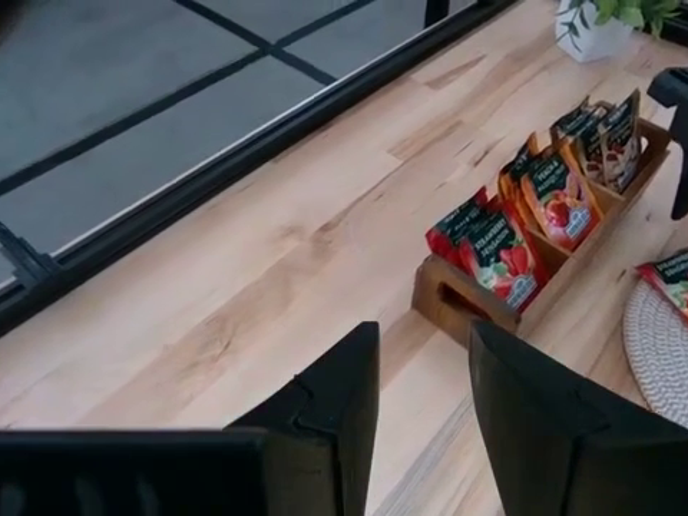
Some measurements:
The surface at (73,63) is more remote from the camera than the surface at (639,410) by two hundred six centimetres.
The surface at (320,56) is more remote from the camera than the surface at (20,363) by one hundred seventy-eight centimetres.
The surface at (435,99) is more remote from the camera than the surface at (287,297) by fourteen centimetres.
